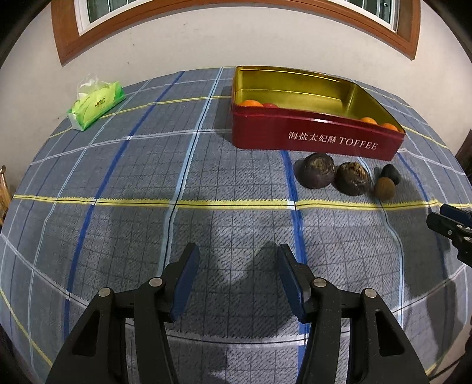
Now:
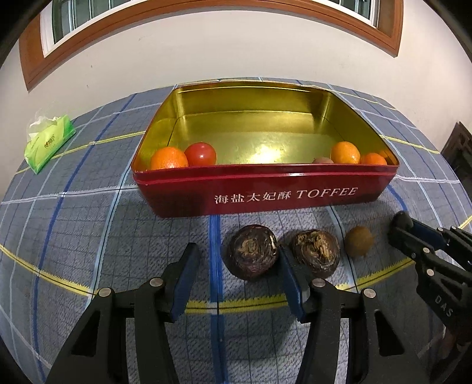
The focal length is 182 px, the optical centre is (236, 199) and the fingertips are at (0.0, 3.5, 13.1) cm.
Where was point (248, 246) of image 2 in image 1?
[318, 163]
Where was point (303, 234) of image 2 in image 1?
[345, 164]
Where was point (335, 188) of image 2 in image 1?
[363, 140]
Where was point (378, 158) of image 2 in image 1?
[391, 126]
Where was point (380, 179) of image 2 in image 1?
[392, 141]
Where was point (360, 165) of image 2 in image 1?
[378, 126]
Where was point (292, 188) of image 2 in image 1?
[337, 134]
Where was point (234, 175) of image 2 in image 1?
[305, 118]
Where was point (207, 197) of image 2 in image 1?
[285, 132]
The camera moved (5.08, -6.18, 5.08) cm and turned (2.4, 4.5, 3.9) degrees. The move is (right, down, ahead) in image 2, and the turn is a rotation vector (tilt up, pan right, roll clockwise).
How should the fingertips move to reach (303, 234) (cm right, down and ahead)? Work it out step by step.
Match in image 1: (345, 164)
Lens distortion: too large to triangulate
Depth by eye ≈ 11.7 cm
Right of the camera ≈ 4.6 cm
Down from the camera ≈ 2.4 cm
Offset = (right, down, depth) - fingertips = (4.6, 2.4, 11.7) - (0.0, 3.5, 13.1) = (4.6, -1.1, -1.4) cm
Between the fingers? maybe
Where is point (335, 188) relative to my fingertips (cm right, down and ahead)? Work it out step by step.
Match in image 1: (363, 140)
Lens distortion: too large to triangulate
Depth by eye ≈ 12.9 cm
Right of the camera ≈ 7.9 cm
Down from the camera ≈ -0.9 cm
Offset = (right, down, depth) - fingertips = (7.9, -0.9, 12.9) - (0.0, 3.5, 13.1) = (7.9, -4.4, -0.2) cm
Between the fingers? no
